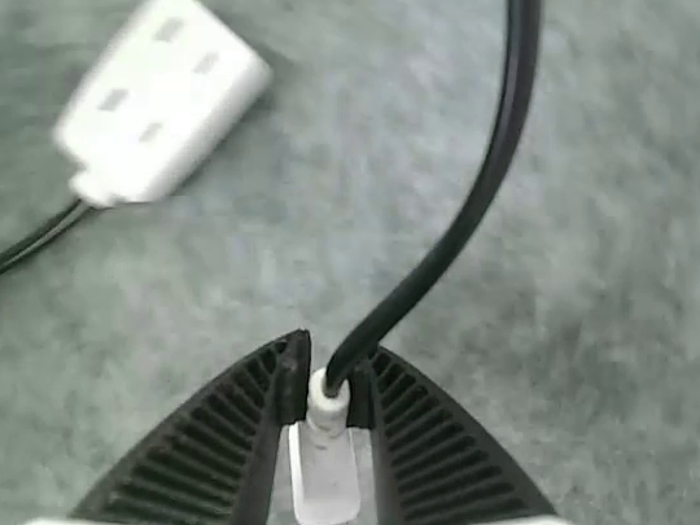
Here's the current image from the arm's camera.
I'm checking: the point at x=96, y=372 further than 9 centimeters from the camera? Yes
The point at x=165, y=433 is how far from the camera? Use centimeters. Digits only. 9.5
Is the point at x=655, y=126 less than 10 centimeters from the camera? No
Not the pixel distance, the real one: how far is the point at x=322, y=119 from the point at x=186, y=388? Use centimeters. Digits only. 8.8
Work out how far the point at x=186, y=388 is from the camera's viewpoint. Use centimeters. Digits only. 17.3
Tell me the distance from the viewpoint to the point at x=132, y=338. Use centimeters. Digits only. 17.2
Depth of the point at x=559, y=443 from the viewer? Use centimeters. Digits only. 17.9
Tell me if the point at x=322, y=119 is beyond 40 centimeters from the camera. No
